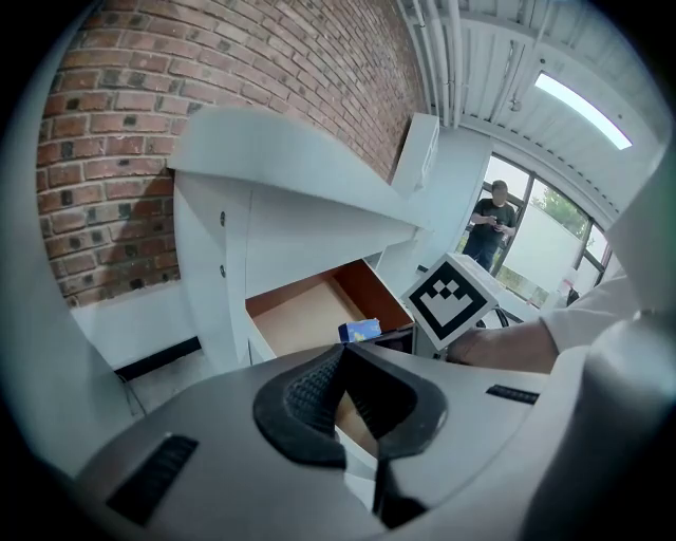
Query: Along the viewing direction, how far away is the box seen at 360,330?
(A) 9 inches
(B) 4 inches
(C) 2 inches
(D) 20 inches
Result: A
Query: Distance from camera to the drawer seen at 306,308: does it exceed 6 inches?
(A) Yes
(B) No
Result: A
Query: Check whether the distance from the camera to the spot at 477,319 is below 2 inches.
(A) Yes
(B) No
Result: B
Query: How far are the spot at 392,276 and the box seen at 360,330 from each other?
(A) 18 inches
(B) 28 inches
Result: B
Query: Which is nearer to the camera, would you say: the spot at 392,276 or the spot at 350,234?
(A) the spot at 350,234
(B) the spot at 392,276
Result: A
